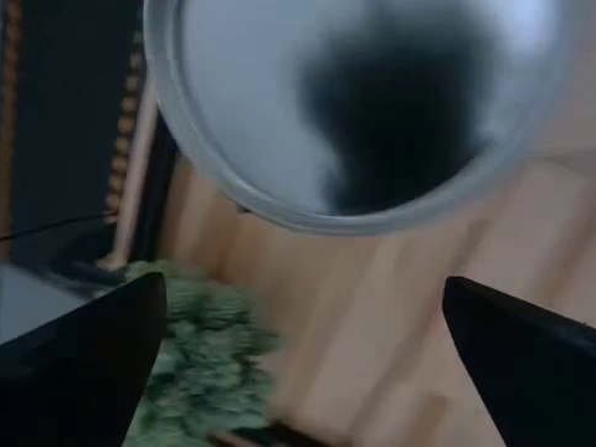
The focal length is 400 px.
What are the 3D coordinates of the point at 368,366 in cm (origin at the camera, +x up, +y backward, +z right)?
(-12.7, -35.6, 6.2)

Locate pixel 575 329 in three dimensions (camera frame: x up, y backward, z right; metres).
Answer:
(-0.020, -0.077, 0.052)

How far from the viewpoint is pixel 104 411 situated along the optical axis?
72 millimetres

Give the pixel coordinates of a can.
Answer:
(356,106)

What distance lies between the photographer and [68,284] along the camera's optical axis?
1.118ft

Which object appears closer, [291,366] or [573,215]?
[573,215]

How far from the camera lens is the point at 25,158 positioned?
1.35m

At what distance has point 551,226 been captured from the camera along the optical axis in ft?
0.97

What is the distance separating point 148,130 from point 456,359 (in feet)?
1.04

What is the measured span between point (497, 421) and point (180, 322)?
206mm

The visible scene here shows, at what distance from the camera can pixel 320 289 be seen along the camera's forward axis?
1.134 feet

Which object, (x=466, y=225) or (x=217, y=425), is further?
(x=466, y=225)

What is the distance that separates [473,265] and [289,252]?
0.14m

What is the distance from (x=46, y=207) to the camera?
139.2 cm

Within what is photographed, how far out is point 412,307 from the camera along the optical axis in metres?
0.33

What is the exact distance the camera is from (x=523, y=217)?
0.976ft

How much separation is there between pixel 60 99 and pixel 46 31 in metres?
0.20

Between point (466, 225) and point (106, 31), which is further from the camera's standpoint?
point (106, 31)
